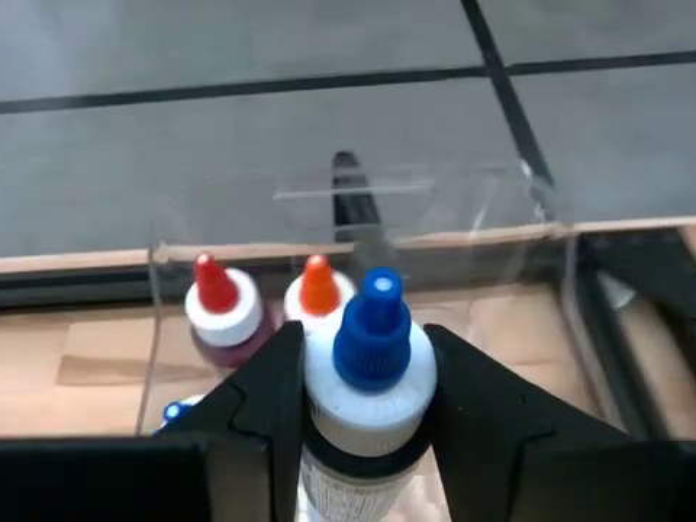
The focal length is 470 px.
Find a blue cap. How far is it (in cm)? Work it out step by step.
Position in the image: (364, 380)
Opposite edges: (343, 318), (410, 342)
Apparent size = sqrt((410 - 343)^2 + (342 - 318)^2) = 71 px
Physical size: about 1.2 cm
Distance from the camera = focal length * physical size / apparent size = 470 * 1.2 / 71 = 7.9 cm
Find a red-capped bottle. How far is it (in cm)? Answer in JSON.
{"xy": [215, 308], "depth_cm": 17.4}
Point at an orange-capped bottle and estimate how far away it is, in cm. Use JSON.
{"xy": [315, 290], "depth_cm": 16.4}
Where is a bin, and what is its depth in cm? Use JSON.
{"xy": [167, 276], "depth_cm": 29.4}
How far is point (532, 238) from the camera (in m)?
0.286
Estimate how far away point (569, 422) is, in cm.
6.2
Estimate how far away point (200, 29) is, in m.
2.042
